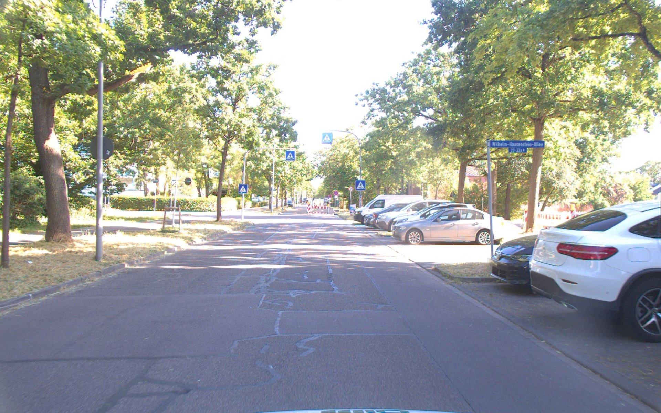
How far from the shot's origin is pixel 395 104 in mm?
33228

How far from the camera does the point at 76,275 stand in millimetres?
11141

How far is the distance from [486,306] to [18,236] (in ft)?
57.7

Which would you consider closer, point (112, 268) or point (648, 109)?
point (112, 268)

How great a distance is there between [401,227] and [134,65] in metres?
11.4

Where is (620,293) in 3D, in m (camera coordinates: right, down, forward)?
(3.35, 1.02, 6.54)

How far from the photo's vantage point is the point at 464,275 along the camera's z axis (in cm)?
1167

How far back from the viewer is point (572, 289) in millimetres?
6777

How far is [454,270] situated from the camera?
488 inches

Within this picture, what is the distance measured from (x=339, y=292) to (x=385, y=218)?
20.0m

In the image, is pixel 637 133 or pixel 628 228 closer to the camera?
pixel 628 228

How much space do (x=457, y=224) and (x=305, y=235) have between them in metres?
7.34

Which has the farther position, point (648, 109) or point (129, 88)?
point (648, 109)

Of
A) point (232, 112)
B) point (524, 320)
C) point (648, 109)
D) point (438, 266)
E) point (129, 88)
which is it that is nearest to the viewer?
point (524, 320)

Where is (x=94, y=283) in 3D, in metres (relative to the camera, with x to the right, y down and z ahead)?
(-4.74, 1.50, 10.95)

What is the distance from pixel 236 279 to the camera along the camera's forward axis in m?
11.2

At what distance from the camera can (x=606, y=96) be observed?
814 inches

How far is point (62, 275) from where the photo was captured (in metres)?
10.8

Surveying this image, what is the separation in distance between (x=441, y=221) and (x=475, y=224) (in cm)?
136

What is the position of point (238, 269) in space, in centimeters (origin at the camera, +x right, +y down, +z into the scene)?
(-224, 147, 1281)

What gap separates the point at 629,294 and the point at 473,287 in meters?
4.04

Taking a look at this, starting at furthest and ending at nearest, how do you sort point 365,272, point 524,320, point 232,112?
point 232,112 → point 365,272 → point 524,320

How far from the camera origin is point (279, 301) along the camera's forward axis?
28.7 feet
